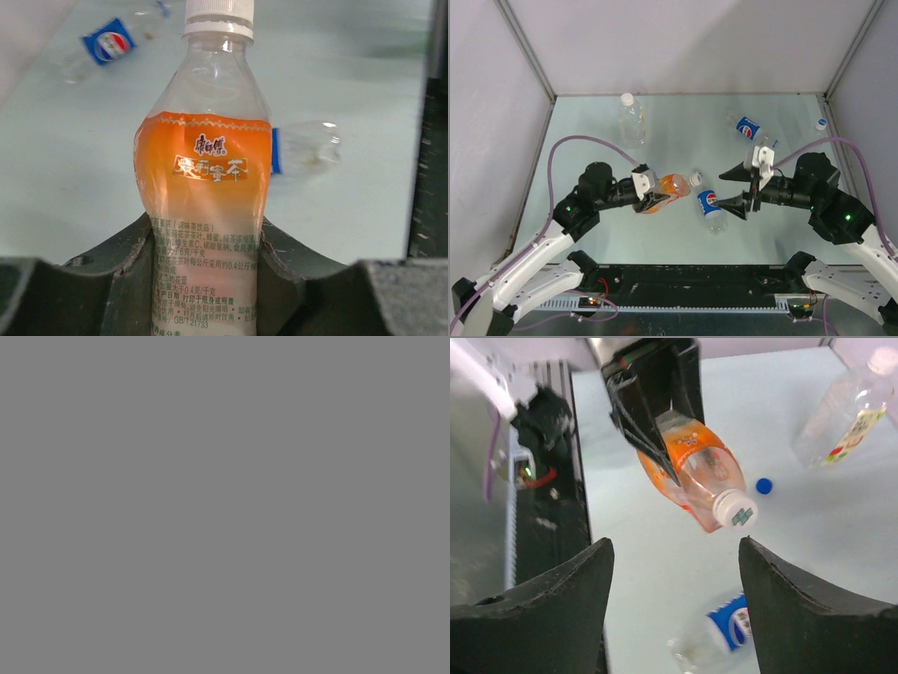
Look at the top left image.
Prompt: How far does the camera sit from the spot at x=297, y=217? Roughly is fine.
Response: around 36 cm

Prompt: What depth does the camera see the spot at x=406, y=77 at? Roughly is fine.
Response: around 42 cm

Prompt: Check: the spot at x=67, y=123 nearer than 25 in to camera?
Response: yes

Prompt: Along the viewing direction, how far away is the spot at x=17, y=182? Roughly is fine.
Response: around 47 cm

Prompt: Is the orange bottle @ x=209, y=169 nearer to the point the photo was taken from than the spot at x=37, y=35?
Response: yes

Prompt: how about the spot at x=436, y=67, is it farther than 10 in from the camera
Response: yes

